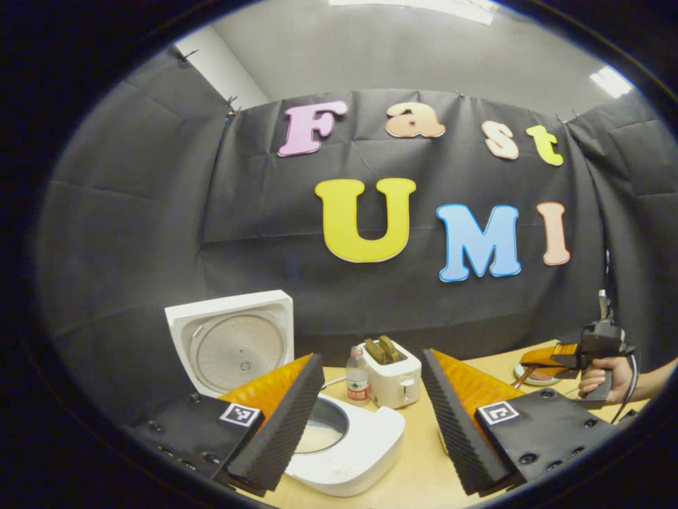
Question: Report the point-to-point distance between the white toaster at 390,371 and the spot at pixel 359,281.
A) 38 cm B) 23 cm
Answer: A

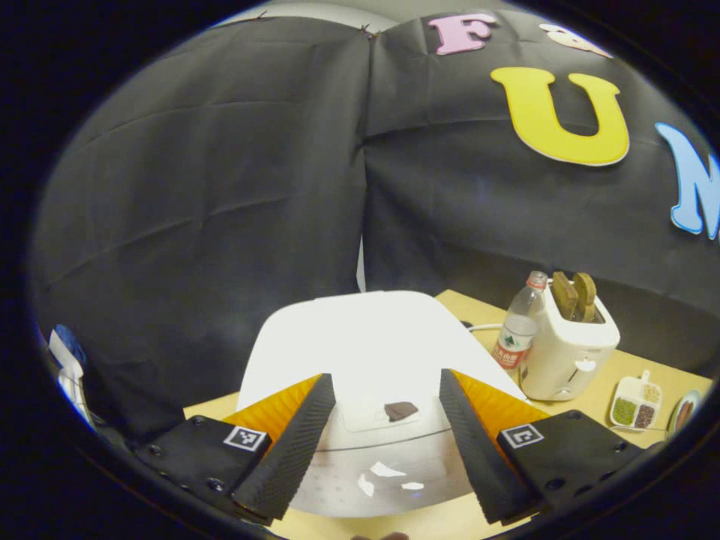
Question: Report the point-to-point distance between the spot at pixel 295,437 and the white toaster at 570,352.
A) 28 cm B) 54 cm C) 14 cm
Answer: A

